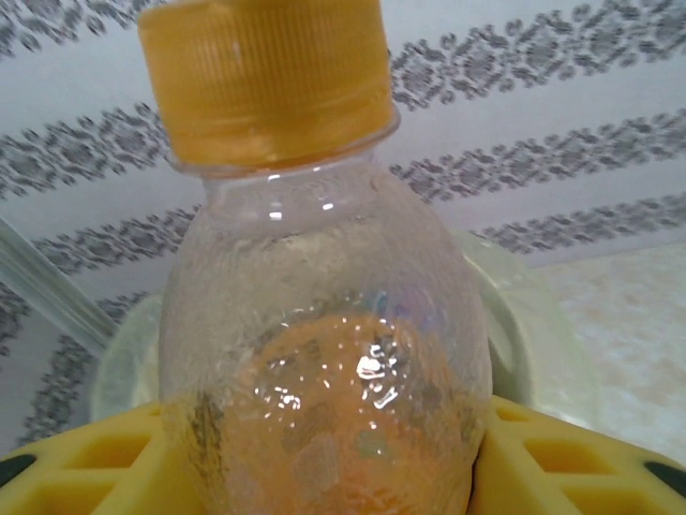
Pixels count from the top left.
Operator: From this vantage point, how far off is point (81, 65)?
[A] 7.8 cm
[B] 82.5 cm
[C] 37.6 cm
[D] 17.1 cm
Robot: [C] 37.6 cm
Operator: How far is point (313, 327) from me, looking through this camera?
[A] 7.0 cm
[B] 4.3 cm
Robot: [A] 7.0 cm
Operator: Work out how far point (457, 32) is from the camera's viewpoint.
[A] 38.1 cm
[B] 19.5 cm
Robot: [A] 38.1 cm
Operator: Could you estimate how far point (581, 227) is from the camera?
[A] 26.0 cm
[B] 58.6 cm
[C] 39.0 cm
Robot: [B] 58.6 cm
Operator: point (373, 378) or point (553, 115) nearer to camera
[A] point (373, 378)
[B] point (553, 115)
Robot: [A] point (373, 378)
Operator: camera to point (612, 435) distance pls
[A] 23.3 cm
[B] 47.8 cm
[C] 11.3 cm
Robot: [B] 47.8 cm
Operator: Point (581, 227) from point (553, 115), distance?
[A] 38.4 cm
[B] 20.5 cm
Robot: [B] 20.5 cm
